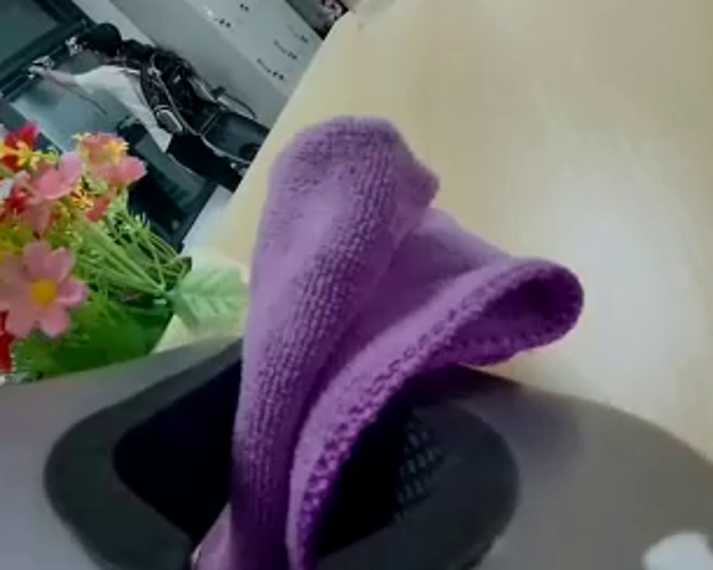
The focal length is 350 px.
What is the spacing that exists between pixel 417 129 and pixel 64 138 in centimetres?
239.9

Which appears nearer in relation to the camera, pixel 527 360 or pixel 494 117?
pixel 527 360

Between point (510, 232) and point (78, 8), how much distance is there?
304.7 centimetres

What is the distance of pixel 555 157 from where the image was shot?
18.5 centimetres

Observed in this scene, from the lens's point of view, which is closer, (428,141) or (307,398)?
(307,398)

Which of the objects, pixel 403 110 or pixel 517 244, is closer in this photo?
pixel 517 244

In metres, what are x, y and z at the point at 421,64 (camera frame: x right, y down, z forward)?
(0.083, -0.240, 0.347)

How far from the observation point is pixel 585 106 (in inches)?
7.08

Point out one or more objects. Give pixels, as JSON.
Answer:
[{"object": "purple cloth", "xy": [351, 323]}]

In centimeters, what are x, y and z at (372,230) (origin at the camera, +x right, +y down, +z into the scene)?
(0.4, -1.2, 8.2)

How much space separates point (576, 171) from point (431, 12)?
1.265 feet

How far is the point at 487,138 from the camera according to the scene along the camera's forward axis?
231 mm

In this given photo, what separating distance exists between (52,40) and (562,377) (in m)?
2.979

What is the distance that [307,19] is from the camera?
2.385m

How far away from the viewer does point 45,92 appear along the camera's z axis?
149.8 cm

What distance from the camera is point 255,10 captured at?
1829mm

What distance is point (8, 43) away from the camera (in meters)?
1.283

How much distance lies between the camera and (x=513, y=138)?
21.3cm
